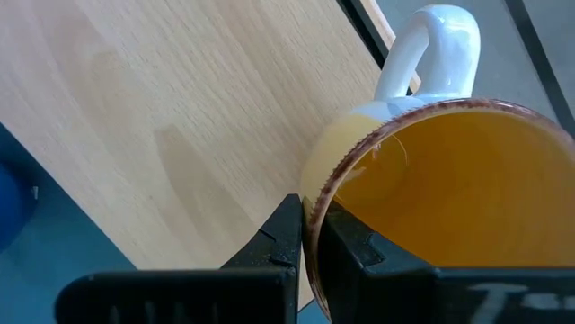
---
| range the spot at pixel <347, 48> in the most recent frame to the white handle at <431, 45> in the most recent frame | 10.4 centimeters |
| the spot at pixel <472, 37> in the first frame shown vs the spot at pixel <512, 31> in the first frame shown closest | The spot at pixel <472, 37> in the first frame shown |
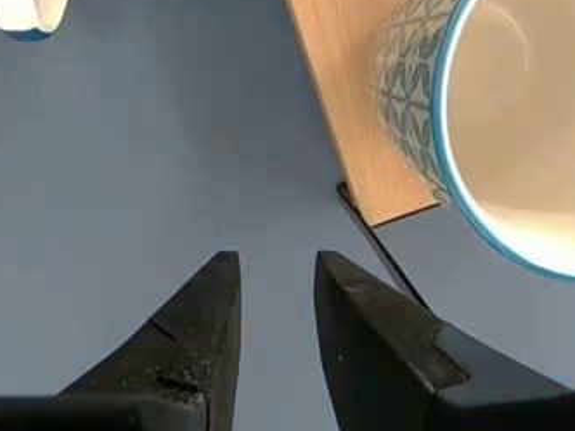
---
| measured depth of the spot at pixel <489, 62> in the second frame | 23.4 centimeters |
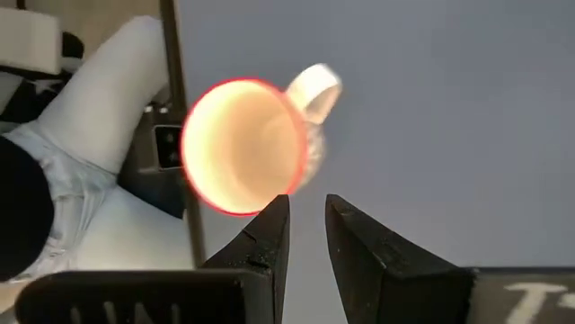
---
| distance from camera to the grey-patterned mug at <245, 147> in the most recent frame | 21.5 centimeters |
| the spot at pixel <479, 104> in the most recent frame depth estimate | 23.7 centimeters |
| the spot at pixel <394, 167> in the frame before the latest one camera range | 23.6 centimeters |
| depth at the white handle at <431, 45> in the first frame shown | 10.3 centimeters |
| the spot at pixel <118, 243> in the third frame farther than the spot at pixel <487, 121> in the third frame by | 27.7 centimeters |
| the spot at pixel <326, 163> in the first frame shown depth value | 9.3 centimeters |
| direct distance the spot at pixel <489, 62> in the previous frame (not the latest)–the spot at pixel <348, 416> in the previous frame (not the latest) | 18.8 centimeters |
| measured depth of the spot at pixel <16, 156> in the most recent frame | 48.1 centimeters |
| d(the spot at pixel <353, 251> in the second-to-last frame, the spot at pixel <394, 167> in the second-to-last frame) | 7.4 centimeters |
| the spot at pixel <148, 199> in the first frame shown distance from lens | 18.0 centimeters |
